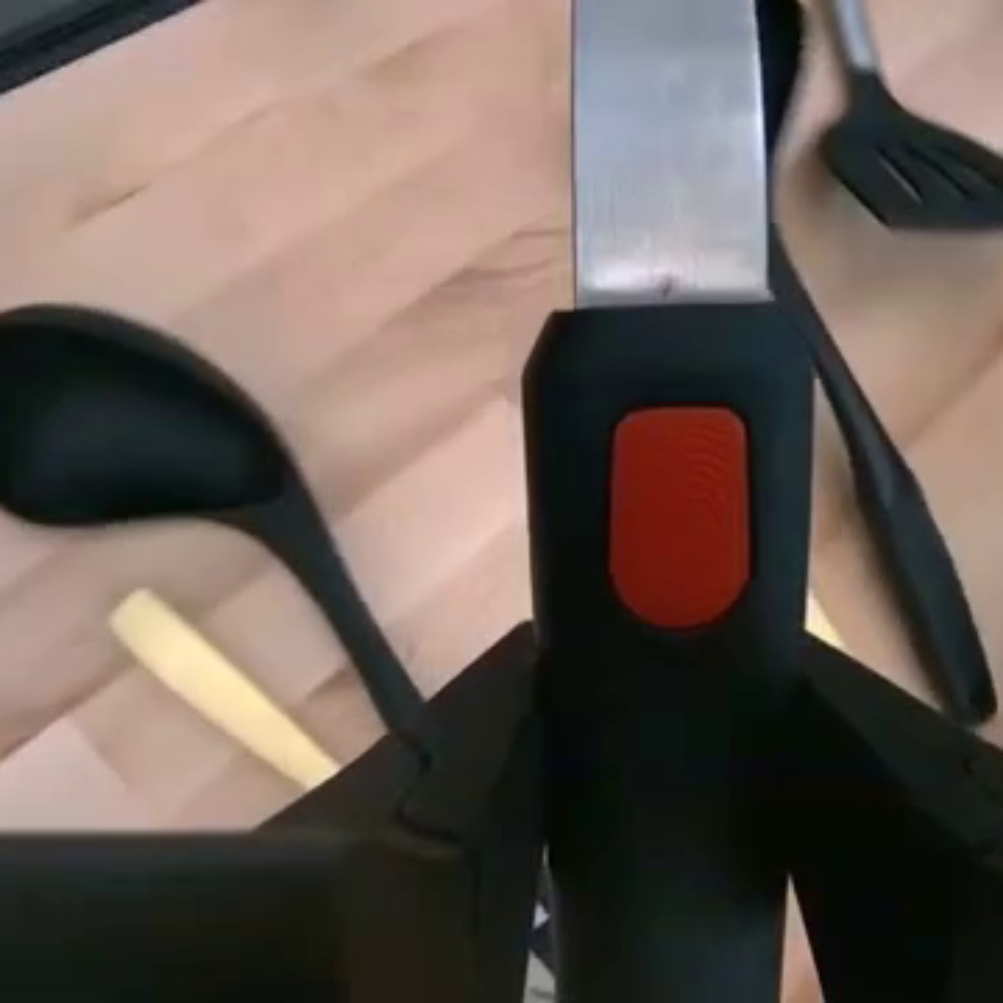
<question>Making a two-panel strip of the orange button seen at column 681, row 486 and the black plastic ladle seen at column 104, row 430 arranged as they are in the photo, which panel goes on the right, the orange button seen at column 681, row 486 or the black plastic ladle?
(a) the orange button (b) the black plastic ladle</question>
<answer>(a) the orange button</answer>
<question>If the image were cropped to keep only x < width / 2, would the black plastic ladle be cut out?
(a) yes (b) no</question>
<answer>(b) no</answer>
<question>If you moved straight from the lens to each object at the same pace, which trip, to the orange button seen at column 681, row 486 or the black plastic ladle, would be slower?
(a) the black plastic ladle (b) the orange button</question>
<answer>(a) the black plastic ladle</answer>
